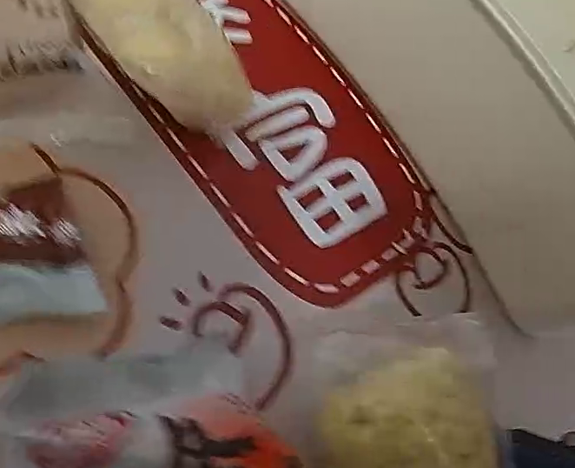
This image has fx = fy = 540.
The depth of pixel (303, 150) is 21.3 cm.
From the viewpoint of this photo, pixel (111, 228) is 17.1 cm away.
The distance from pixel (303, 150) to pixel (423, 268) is 6.7 cm.
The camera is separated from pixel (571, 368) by 23.3 cm.
